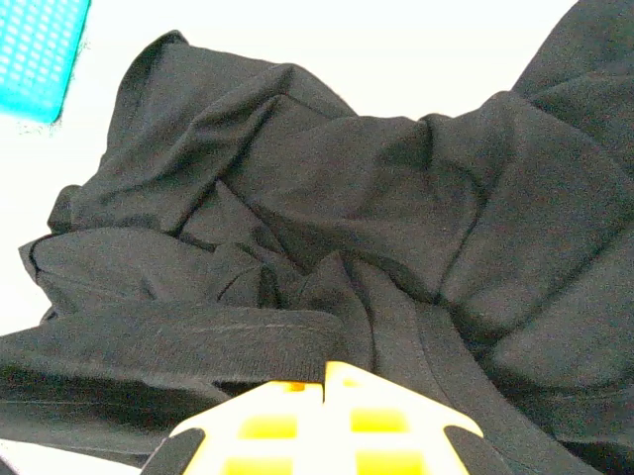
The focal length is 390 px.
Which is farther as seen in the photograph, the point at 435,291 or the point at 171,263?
the point at 171,263

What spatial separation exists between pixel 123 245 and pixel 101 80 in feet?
0.727

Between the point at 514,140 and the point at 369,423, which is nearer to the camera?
the point at 369,423

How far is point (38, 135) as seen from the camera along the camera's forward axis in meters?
0.477

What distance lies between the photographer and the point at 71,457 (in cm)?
36.7

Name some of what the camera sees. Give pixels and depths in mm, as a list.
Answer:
- basket (35, 48): 414 mm
- t-shirt (396, 198): 254 mm

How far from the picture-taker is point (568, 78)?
22.5 centimetres

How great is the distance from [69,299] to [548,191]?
40.7 centimetres

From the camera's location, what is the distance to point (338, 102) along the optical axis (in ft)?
0.943

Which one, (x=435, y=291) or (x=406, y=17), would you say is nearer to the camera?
(x=435, y=291)

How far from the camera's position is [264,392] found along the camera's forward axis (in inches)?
3.01

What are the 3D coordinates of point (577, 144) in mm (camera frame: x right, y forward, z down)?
(130, 192, -47)

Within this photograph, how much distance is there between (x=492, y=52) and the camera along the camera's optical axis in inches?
10.01

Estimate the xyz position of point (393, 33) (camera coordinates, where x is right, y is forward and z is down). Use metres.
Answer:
(0.056, 0.288, -0.153)

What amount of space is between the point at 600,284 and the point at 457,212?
0.257 ft

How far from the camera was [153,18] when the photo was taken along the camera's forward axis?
1.355 ft

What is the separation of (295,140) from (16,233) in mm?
399

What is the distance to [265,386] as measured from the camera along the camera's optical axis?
0.080 metres
